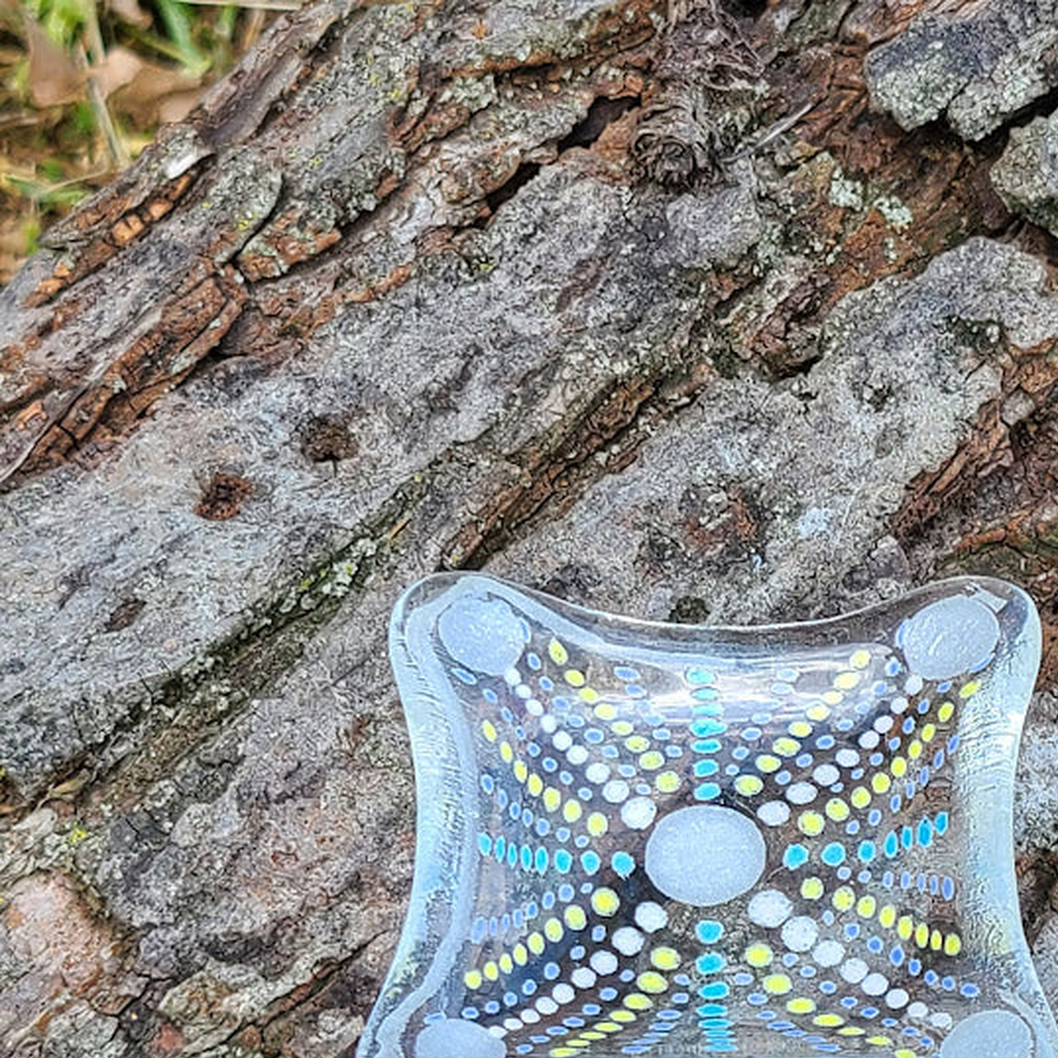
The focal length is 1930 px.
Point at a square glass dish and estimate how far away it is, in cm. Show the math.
Location: (714, 870)
Edge pixels: (413, 876), (1009, 870)
Apparent size = √((1009 - 413)² + (876 - 870)²) = 596 px
Actual size ≈ 8.7 cm
Distance = focal length · actual size / apparent size = 1930 · 8.7 / 596 = 28.2 cm
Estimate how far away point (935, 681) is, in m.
0.28
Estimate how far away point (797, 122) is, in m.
0.30
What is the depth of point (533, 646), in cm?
28.5
